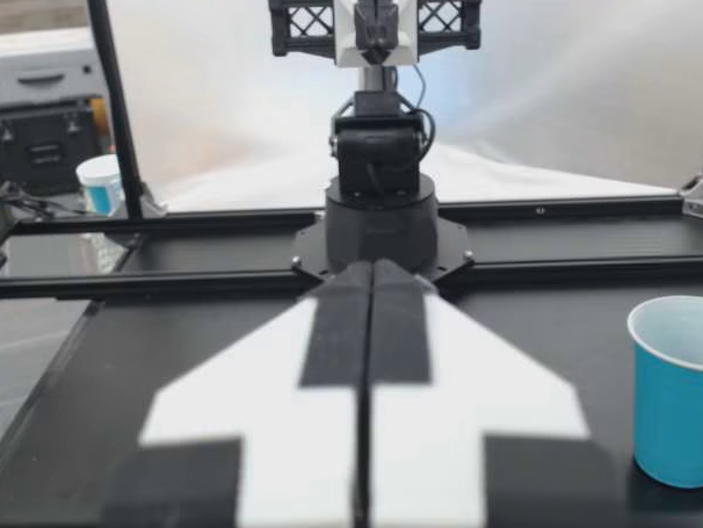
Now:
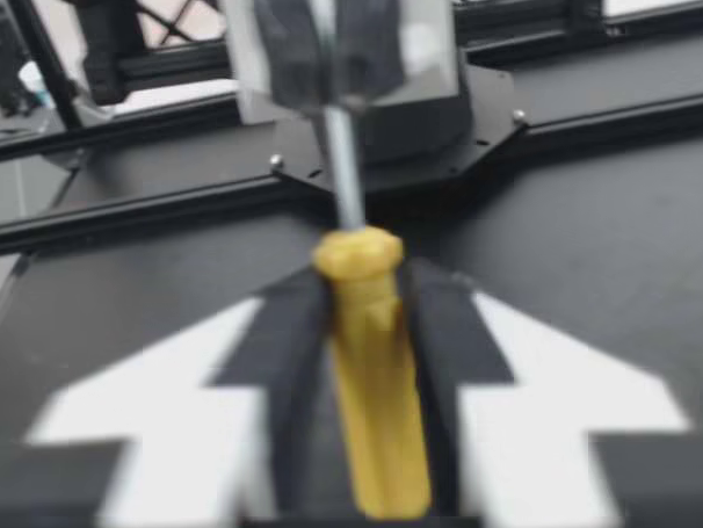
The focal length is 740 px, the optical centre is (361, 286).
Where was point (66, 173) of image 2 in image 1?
[125, 249]
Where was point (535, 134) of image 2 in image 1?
[478, 268]
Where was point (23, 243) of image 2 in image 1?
[95, 292]
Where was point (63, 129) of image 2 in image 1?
[126, 216]
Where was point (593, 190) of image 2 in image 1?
[513, 310]
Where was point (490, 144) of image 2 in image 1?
[447, 270]
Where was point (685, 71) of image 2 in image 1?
[586, 243]
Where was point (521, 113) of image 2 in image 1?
[470, 252]
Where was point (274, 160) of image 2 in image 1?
[294, 260]
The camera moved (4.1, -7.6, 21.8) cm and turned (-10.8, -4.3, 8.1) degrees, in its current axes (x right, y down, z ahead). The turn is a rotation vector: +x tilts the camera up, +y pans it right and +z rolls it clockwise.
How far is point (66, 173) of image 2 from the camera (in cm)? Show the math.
In image 1: (125, 249)
Lens distortion: small
Corrected for the turn = (125, 249) rotated by (10.8, 4.3, -8.1) degrees = (167, 139)
Parallax in x = 167 - 66 = 101 px
Pixels from centre = 167 - 361 = -194 px
Depth = (focal length * move right - pixels from centre * move ahead) / parallax = (740 * 4.1 - (-194) * 21.8) / 101 = (3034 - (-4229.2)) / 101 = 7263.2 / 101 = 71.9 cm
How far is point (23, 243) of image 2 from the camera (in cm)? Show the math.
In image 1: (95, 292)
Lens distortion: small
Corrected for the turn = (95, 292) rotated by (10.8, 4.3, -8.1) degrees = (147, 186)
Parallax in x = 147 - 23 = 124 px
Pixels from centre = 147 - 361 = -214 px
Depth = (focal length * move right - pixels from centre * move ahead) / parallax = (740 * 4.1 - (-214) * 21.8) / 124 = (3034 - (-4665.2)) / 124 = 7699.2 / 124 = 62.1 cm
